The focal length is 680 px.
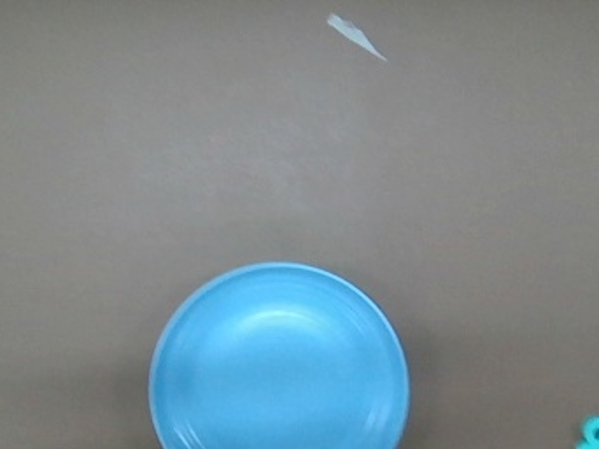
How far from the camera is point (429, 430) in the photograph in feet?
1.763

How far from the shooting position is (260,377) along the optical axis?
527 millimetres

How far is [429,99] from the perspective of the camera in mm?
547

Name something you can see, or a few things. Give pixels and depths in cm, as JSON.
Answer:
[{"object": "blue plate", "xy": [279, 388], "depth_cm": 52.7}]

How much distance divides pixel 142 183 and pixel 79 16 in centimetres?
13.8

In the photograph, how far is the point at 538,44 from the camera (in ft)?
1.811

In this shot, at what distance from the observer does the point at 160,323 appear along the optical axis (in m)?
0.531

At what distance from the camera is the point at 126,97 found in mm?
536

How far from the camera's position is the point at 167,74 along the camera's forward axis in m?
0.538

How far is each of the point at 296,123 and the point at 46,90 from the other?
0.648ft

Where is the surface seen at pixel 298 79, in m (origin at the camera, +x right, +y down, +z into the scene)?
(-0.001, -0.112, 0.543)

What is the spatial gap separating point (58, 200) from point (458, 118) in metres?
0.320

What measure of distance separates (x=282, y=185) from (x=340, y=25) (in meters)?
0.131

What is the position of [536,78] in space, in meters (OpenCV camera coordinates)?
(0.185, -0.113, 0.551)

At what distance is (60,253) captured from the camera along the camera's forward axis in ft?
1.738
